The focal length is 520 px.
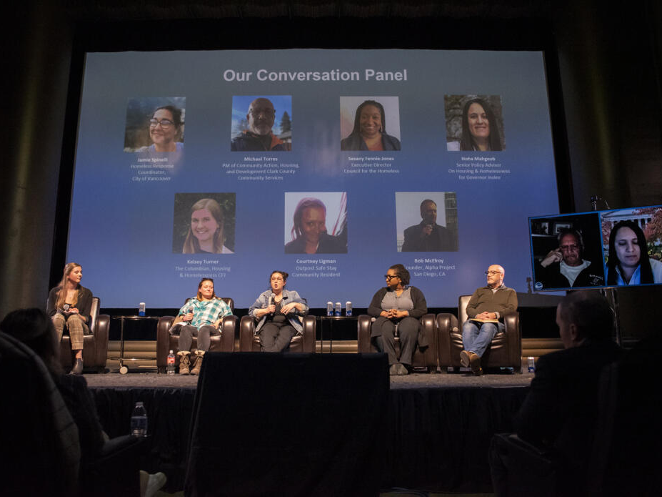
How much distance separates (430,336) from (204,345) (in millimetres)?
2072

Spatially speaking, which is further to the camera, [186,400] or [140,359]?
[140,359]

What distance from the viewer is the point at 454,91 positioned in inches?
234

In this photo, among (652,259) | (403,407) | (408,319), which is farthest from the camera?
(408,319)

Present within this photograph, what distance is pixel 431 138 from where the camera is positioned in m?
5.86

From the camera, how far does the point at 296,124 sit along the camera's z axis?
19.4 ft

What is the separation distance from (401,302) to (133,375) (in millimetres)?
2517

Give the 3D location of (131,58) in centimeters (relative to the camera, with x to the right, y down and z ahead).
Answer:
(-232, -221, 611)

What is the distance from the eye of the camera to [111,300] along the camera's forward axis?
223 inches

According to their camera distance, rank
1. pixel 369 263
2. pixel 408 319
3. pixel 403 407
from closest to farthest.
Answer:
pixel 403 407 → pixel 408 319 → pixel 369 263

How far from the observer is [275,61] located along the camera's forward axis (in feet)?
19.9

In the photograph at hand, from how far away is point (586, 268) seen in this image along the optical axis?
401 cm

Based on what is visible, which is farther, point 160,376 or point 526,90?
point 526,90

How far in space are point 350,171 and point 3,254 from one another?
3.58 metres

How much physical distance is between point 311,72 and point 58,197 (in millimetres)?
3222

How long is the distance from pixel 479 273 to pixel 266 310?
2.35 metres

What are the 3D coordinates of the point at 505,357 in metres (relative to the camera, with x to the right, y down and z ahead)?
(1.53, 0.95, 4.55)

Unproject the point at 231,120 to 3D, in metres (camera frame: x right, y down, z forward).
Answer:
(-1.13, -1.45, 5.93)

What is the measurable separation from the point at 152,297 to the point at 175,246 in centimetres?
60

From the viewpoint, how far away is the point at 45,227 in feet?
18.7

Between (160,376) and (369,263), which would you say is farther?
(369,263)

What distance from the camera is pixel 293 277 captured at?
5.65 meters

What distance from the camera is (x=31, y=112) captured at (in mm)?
5532
